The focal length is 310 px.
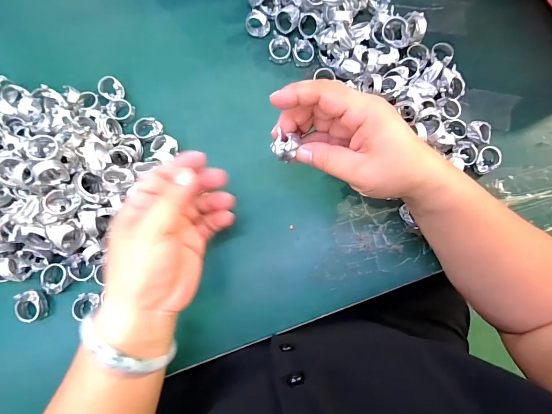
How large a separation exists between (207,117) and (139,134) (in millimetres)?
75

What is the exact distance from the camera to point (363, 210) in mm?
316

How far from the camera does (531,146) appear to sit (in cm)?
32.3

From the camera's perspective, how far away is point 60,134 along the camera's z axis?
0.320m

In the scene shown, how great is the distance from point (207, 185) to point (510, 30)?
388 mm

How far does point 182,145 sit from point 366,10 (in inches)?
10.21

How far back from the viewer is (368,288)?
297 mm

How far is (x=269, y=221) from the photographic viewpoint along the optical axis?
32.5cm

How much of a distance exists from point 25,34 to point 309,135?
15.02 inches

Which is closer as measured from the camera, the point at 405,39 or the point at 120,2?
the point at 405,39

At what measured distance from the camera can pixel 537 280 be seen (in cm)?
23.8

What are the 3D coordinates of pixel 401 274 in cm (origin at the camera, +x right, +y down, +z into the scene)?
(12.7, 6.9, 29.8)

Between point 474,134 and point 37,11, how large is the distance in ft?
1.731

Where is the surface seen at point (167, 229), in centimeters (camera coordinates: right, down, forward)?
(-7.4, 1.6, 21.4)

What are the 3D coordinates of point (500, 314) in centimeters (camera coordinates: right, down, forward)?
(20.4, 9.8, 26.0)

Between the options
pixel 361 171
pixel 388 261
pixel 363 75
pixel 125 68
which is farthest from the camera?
pixel 125 68

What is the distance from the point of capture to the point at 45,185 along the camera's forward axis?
11.27 inches

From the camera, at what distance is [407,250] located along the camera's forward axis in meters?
0.303

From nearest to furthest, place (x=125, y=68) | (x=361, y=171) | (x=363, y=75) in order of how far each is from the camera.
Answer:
1. (x=361, y=171)
2. (x=363, y=75)
3. (x=125, y=68)

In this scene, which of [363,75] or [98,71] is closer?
[363,75]

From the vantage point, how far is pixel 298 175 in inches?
12.86

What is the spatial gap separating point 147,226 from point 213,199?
0.212ft

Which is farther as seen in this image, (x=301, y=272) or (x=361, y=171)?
(x=301, y=272)
